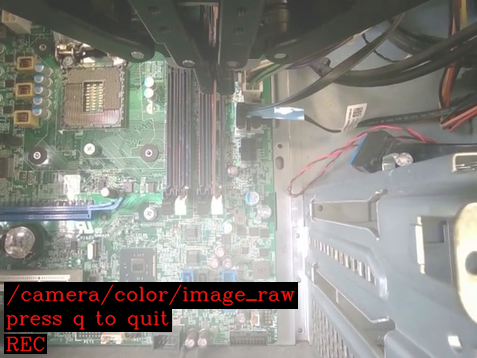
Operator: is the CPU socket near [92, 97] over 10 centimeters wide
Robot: no
